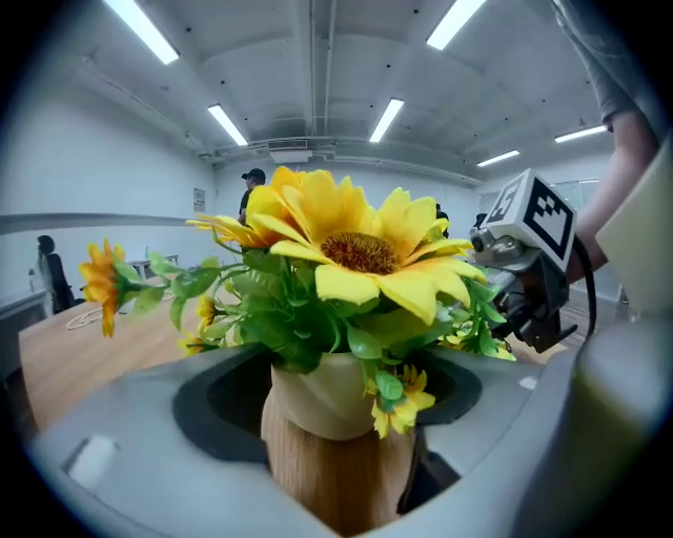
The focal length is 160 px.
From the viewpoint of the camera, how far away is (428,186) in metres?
4.159

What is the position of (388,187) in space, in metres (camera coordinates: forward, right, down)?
(4.088, 1.485, -2.198)

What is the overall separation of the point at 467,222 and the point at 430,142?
9.618ft

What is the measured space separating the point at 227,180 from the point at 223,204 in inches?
27.63

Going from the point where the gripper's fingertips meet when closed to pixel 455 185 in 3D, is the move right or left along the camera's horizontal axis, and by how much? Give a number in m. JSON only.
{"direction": "right", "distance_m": 3.978}

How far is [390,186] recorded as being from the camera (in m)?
4.088

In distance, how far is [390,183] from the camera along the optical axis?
4070 mm

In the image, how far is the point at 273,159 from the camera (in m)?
3.400

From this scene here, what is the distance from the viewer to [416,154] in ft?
11.851

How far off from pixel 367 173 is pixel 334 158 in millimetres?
1041

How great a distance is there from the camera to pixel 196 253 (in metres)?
3.064

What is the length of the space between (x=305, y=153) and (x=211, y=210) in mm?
2940

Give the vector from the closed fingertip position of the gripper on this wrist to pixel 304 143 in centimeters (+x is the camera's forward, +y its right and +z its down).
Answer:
(292.8, -72.0, -282.2)

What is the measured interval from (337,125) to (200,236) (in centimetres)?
435.1

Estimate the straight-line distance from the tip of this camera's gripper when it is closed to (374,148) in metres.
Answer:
4.726

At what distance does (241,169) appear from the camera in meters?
3.623

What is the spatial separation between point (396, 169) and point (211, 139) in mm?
4844

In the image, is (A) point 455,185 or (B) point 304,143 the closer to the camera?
(B) point 304,143

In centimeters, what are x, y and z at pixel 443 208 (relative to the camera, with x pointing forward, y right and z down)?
(432.6, 341.6, -180.9)

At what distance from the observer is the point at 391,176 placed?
13.233 feet

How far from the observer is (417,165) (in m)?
3.629

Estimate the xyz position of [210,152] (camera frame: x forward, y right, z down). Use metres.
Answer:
(2.665, -2.935, -2.648)
